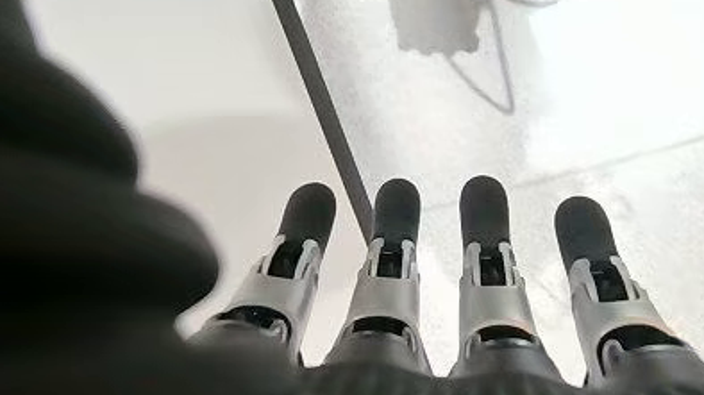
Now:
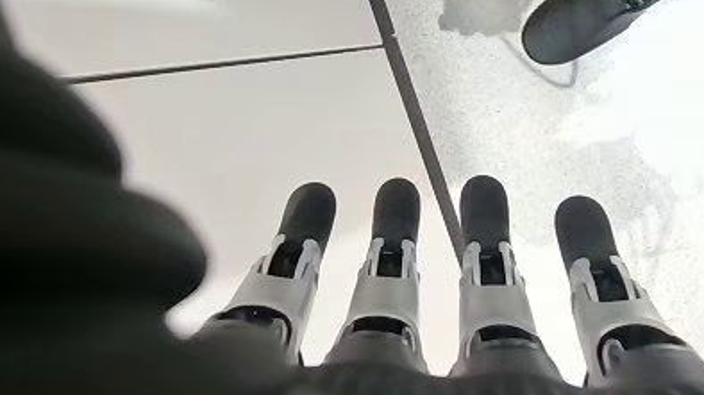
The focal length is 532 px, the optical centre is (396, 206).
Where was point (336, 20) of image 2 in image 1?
out of view
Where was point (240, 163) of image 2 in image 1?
[45, 18]
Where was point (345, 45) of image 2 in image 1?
out of view
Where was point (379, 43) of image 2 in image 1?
out of view
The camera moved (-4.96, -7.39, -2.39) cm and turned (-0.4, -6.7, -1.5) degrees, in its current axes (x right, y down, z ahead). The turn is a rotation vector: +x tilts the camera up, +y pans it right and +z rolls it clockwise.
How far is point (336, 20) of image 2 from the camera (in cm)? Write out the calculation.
Match in image 1: out of view, so can't triangulate
Estimated depth ≈ 43.5 cm
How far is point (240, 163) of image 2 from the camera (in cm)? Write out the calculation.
Match in image 1: (45, 18)
Lens distortion: small
Without the rotation = (45, 18) rotated by (0.4, 6.7, 1.5) degrees = (132, 18)
Parallax in y = 18 − 163 = -145 px
Pixels from centre = 18 − 206 = -188 px
Depth = (focal length × move down − pixels from centre × move ahead) / parallax = (532 × (-7.39) − (-188) × (-2.39)) / (-145) = (-3931.48 − 449.32) / (-145) = -4380.8 / (-145) = 30.2 cm
